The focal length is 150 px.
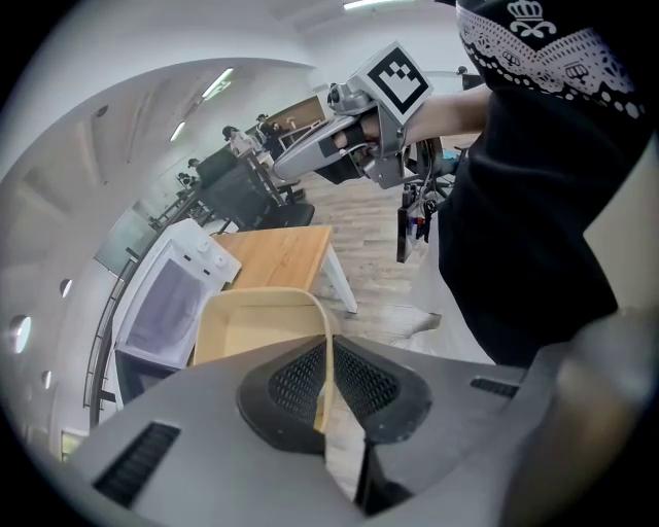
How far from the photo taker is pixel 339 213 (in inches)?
67.79

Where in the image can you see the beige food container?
(253, 327)

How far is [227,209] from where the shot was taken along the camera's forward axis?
1.05 meters

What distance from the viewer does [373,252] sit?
1.29 metres

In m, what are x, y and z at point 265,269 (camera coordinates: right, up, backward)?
(-0.204, -0.017, -0.490)

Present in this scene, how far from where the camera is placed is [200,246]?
0.37 m

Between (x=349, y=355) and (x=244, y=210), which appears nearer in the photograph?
(x=349, y=355)

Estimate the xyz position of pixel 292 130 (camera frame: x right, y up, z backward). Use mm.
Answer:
(-971, 3781, -3547)

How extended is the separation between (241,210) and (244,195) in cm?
13.2

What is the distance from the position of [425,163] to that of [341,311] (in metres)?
1.38

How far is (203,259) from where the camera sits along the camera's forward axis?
0.39m

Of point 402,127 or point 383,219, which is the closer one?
point 402,127

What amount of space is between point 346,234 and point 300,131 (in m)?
4.02

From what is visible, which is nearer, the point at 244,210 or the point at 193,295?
the point at 193,295

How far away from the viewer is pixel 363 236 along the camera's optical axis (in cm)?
141.8

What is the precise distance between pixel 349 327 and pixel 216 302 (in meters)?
0.97

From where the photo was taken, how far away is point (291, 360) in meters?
0.07

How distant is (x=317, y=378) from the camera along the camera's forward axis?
3.62 inches
